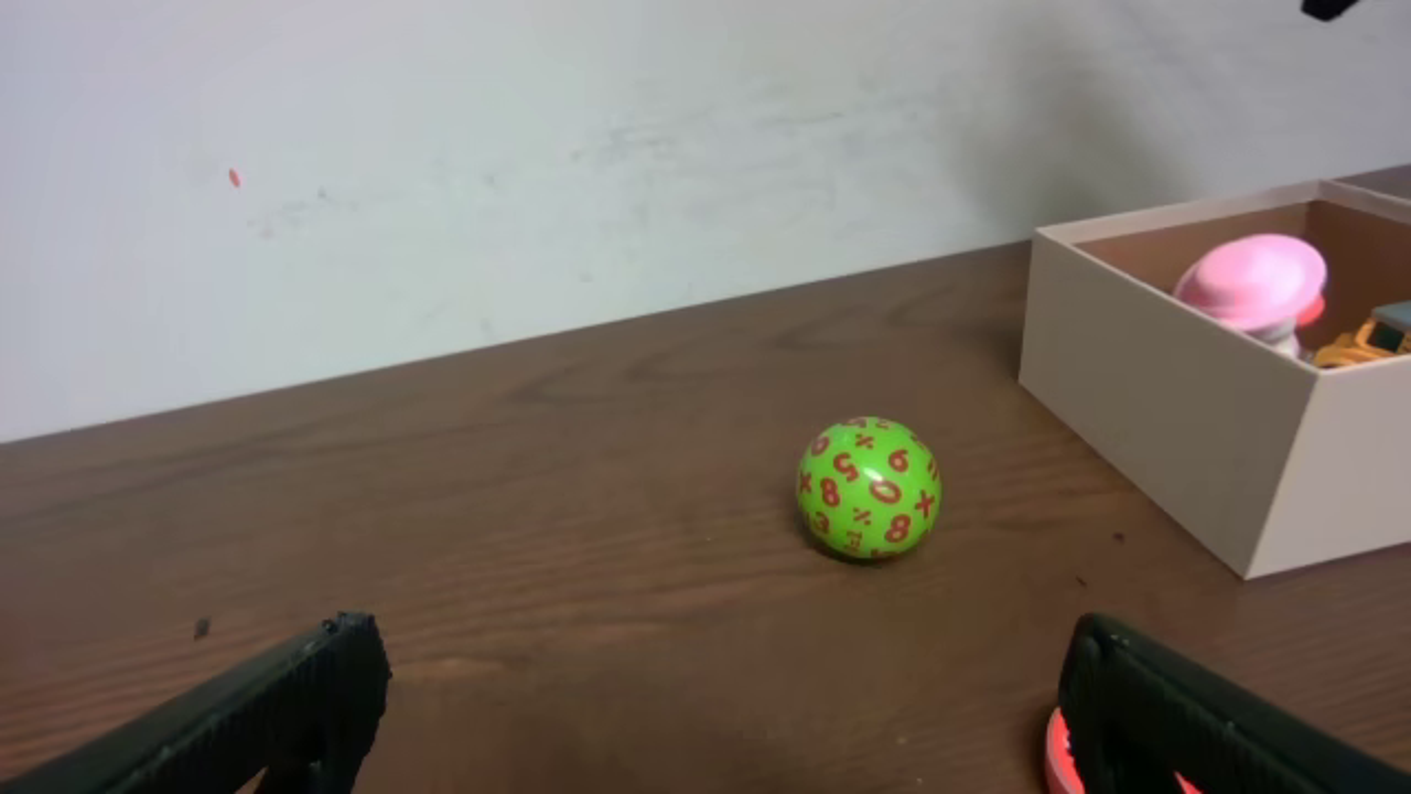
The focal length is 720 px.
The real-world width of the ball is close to 6 cm.
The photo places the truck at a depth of 35 cm.
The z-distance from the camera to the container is 33 cm.
